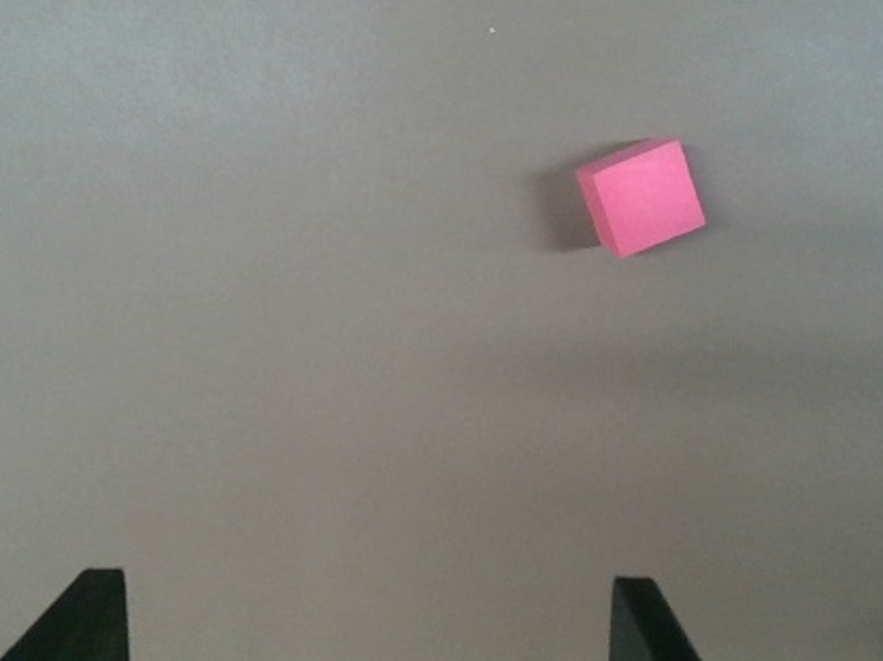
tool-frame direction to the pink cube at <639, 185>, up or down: up
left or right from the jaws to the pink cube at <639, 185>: right
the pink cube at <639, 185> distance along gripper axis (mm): 378
